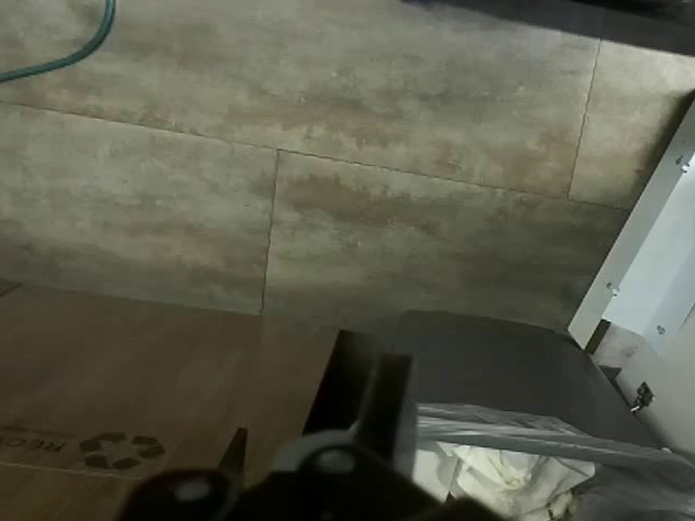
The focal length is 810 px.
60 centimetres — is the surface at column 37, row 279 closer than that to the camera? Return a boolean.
false
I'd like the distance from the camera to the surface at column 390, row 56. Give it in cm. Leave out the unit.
123.4
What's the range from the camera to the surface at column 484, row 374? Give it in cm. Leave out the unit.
106.6
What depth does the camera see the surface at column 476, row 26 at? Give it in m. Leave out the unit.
1.206
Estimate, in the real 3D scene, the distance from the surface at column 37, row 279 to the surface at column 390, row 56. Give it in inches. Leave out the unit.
26.4
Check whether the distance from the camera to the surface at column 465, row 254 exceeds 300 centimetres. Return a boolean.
false
